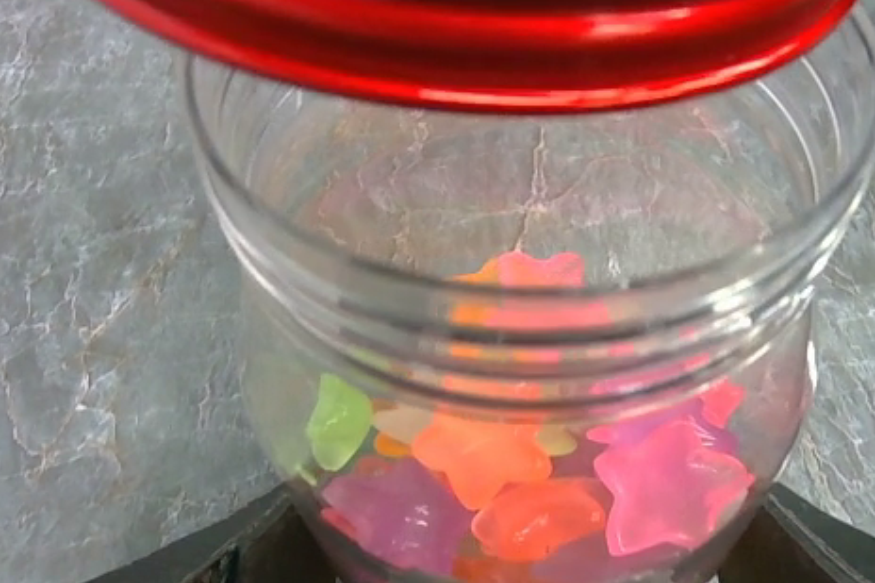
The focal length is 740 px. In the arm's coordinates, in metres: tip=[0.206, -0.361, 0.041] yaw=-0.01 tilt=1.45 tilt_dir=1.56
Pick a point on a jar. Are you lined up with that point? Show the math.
Jar: pixel (613, 270)
Spot straight below the gripper: (532, 530)
Offset right in the picture ≈ 0.024 m
Offset up in the picture ≈ 0.080 m
Picture right, in the arm's axes = (cos(yaw), sin(yaw)) = (cos(-0.01), sin(-0.01)) = (1.000, -0.010)
Picture up, in the arm's axes = (-sin(yaw), cos(yaw)) = (0.010, 1.000)
Move = offset right × picture right + offset up × picture up = 0.024 × (1.000, -0.010) + 0.080 × (0.010, 1.000) = (0.025, 0.080) m
New position = tip + move = (0.206, -0.361) + (0.025, 0.080) = (0.231, -0.281) m
Distance to move = √(0.025² + 0.080²) = 0.084 m
Lined up (within 0.02 m)? 0.084 ≥ 0.02, so no
